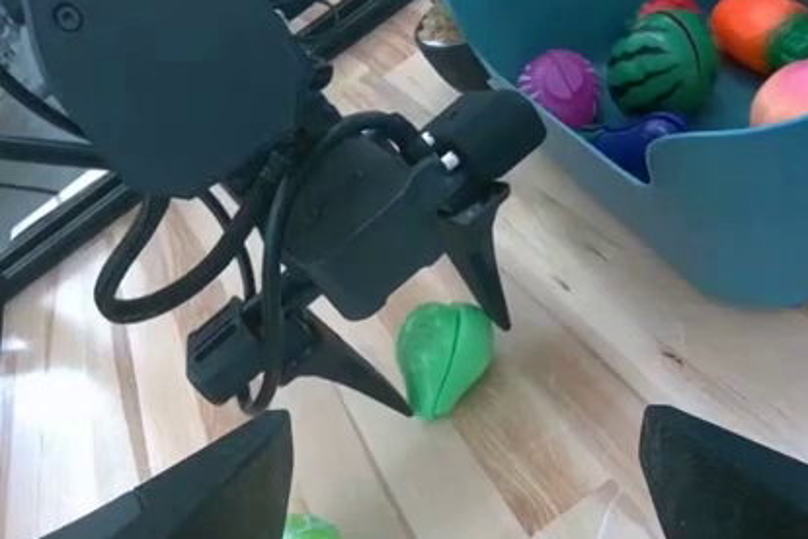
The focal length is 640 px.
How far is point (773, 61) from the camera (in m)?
0.346
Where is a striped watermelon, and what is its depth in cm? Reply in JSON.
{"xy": [664, 61], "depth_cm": 34.5}
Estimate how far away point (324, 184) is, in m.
0.229
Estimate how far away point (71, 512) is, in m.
0.413
